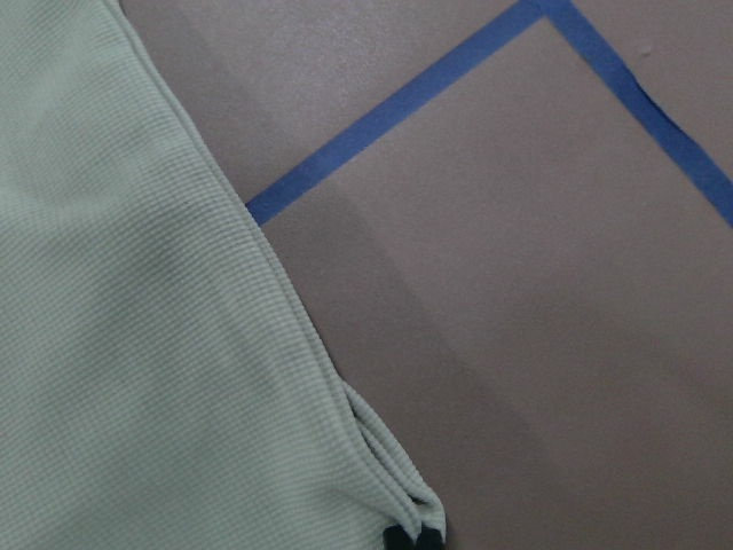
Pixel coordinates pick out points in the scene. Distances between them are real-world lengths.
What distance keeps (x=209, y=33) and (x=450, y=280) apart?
0.132 meters

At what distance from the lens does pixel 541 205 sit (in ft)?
0.595

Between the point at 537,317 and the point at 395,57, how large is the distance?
0.106m

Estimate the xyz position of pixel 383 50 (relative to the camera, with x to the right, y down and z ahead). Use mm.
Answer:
(6, -82, 195)

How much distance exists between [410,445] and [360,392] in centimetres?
2.4

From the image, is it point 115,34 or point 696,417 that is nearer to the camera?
point 696,417

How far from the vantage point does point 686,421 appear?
0.550 feet

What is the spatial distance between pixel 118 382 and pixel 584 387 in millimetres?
156

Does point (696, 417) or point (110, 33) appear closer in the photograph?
point (696, 417)

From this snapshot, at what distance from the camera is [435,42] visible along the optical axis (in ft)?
0.633

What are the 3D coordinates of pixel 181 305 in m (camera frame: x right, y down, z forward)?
(-0.063, 0.011, 0.180)

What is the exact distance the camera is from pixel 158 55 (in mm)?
205

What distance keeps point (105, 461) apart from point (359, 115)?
0.148 metres

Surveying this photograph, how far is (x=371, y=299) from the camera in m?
0.184

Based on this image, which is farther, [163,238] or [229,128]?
[229,128]

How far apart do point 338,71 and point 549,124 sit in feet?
0.257

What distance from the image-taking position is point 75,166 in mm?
186

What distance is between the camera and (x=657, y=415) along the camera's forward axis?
6.65 inches

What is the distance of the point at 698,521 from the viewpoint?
164mm

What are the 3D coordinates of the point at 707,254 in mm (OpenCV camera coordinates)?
(111, -6, 173)

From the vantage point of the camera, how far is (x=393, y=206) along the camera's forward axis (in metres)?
0.187
